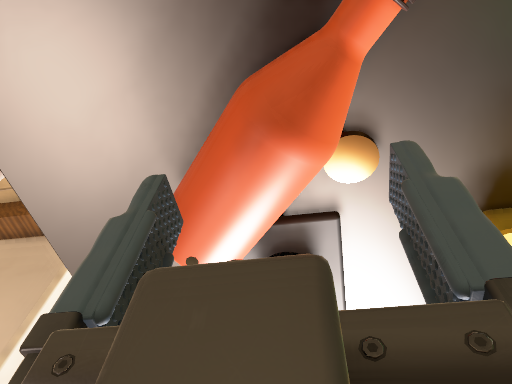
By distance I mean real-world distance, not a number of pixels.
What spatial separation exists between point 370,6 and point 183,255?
0.594 feet

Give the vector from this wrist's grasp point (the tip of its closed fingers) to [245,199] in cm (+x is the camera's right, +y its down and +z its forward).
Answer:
(-1.6, 0.7, 5.1)

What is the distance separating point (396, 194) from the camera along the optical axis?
0.460ft

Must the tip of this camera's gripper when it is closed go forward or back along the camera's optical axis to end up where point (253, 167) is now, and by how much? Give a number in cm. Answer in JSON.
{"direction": "forward", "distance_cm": 3.9}

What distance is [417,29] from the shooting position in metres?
0.214

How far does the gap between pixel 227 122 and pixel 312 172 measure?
0.186 ft

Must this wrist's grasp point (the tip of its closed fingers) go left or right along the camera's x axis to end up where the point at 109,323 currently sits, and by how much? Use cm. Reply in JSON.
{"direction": "left", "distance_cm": 5.1}

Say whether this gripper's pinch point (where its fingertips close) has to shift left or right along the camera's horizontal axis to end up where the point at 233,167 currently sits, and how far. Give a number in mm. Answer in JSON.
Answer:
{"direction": "left", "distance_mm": 22}

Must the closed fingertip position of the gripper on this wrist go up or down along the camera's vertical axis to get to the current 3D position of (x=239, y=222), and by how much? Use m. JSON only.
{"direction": "down", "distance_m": 0.022}

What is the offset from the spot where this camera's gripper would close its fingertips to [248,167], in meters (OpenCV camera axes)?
(-0.014, -0.011, 0.040)

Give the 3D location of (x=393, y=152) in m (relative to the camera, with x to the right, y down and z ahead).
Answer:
(0.053, -0.015, 0.139)

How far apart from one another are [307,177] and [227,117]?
0.058 meters

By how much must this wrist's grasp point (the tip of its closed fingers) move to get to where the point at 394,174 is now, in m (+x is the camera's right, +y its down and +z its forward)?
(0.045, -0.004, -0.018)

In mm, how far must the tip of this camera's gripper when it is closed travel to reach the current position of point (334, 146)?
63

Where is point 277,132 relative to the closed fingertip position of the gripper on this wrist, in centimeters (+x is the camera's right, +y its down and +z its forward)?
(0.2, -2.8, 2.7)

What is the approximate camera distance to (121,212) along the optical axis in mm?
314

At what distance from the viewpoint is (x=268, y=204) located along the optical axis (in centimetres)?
21.3

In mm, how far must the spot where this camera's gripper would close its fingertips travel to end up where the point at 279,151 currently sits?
37

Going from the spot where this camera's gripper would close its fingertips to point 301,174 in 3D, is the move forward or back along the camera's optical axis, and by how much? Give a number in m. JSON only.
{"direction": "forward", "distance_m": 0.045}

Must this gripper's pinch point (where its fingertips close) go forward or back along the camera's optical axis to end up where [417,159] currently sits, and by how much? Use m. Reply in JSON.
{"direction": "back", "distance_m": 0.030}
